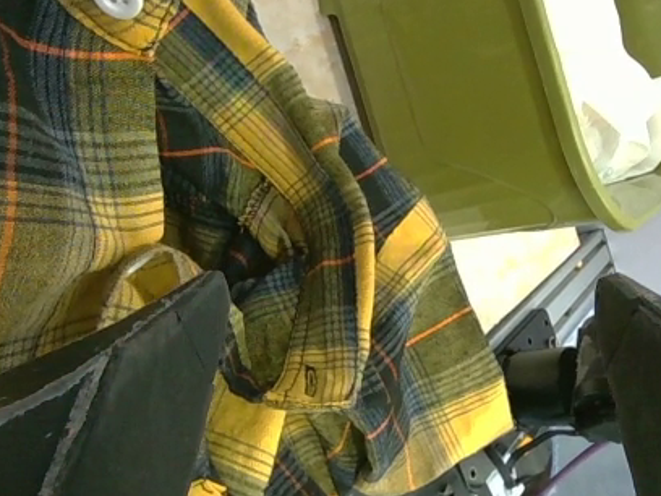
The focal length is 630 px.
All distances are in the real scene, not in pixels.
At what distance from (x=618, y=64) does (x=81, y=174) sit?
47.9cm

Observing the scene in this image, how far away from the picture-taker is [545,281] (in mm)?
631

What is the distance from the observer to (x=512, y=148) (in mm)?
363

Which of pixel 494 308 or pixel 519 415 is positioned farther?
pixel 494 308

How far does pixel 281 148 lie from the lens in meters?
0.27

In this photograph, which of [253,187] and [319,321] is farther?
[253,187]

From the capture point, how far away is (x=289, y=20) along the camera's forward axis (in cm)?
43.2

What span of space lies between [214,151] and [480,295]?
0.34m

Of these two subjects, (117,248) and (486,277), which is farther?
(486,277)

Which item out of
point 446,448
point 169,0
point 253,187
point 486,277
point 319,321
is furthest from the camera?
point 486,277

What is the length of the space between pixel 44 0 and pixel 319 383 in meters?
0.14

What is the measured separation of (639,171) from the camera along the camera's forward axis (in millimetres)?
560

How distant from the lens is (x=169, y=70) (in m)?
0.26

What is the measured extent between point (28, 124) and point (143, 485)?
92 millimetres

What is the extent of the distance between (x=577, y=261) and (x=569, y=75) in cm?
28.9

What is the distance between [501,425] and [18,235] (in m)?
0.27

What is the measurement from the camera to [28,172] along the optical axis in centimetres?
15.6

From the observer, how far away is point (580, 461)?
0.60m

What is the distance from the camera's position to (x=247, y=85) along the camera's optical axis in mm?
265

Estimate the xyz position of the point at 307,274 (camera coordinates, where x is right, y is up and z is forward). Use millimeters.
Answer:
(-9, -10, 259)

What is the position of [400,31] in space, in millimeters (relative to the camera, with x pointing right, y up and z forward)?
(46, 141, 401)

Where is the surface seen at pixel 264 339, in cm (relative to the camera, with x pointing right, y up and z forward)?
(-2.3, -3.3, 24.0)

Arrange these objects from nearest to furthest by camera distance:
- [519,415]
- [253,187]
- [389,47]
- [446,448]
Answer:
[253,187]
[446,448]
[389,47]
[519,415]
